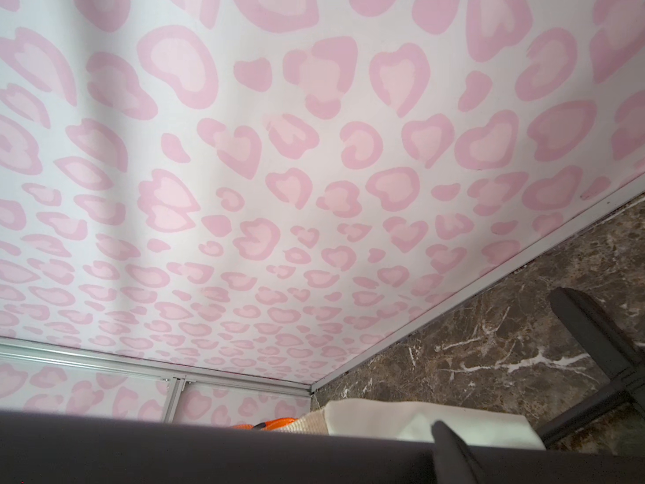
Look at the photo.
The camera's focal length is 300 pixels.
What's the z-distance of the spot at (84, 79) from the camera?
12.9 inches

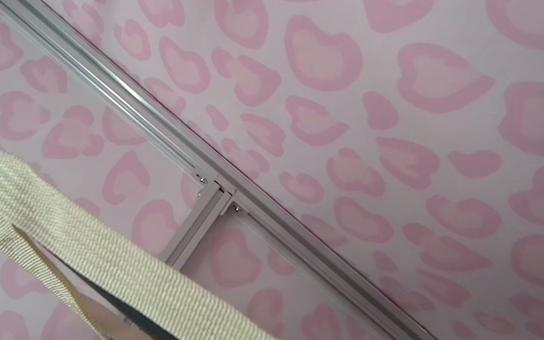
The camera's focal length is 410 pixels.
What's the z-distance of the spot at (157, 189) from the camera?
21.1 inches

